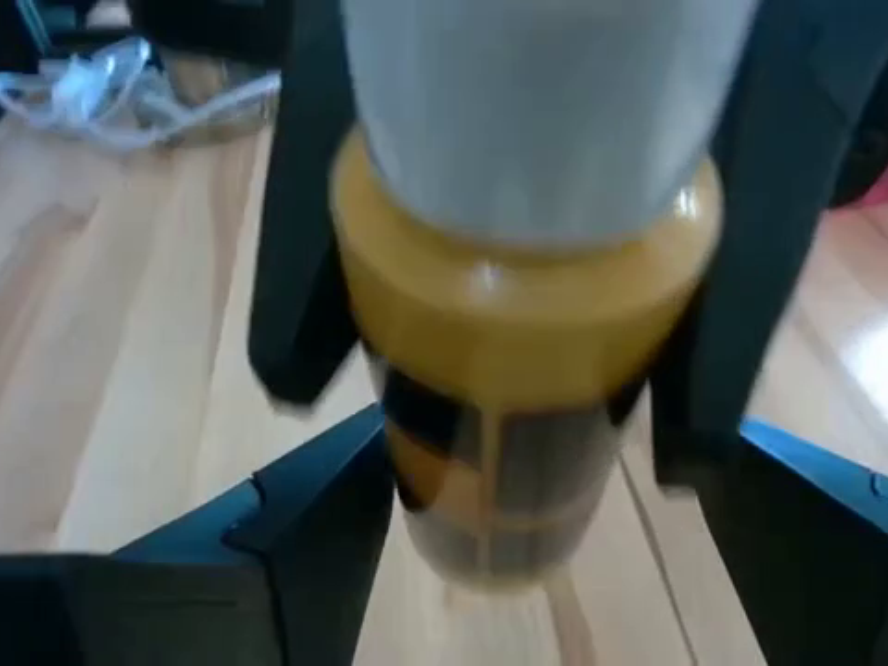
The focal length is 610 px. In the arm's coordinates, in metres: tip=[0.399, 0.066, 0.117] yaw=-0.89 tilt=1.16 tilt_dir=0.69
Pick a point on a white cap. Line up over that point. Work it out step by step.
White cap: at (542, 102)
Going straight down, the gripper lands at: (536, 664)
Error right in the picture ≈ -0.006 m
Error up in the picture ≈ -0.027 m, after correcting for the viewing angle (in raw pixels, the point is above the landing spot)
Picture right, in the arm's axes = (cos(yaw), sin(yaw)) = (cos(-0.89), sin(-0.89)) = (0.629, -0.777)
Picture up, in the arm's axes = (-sin(yaw), cos(yaw)) = (0.777, 0.629)
Move = error right * picture right + error up * picture up = -0.006 * (0.629, -0.777) + (-0.027) * (0.777, 0.629) = (-0.025, -0.012) m
Target = tip + move = (0.399, 0.066) + (-0.025, -0.012) = (0.374, 0.054) m
Distance to move = sqrt((-0.025)^2 + (-0.012)^2) = 0.028 m
Lined up already (within 0.02 m)? 0.028 >= 0.02, so no
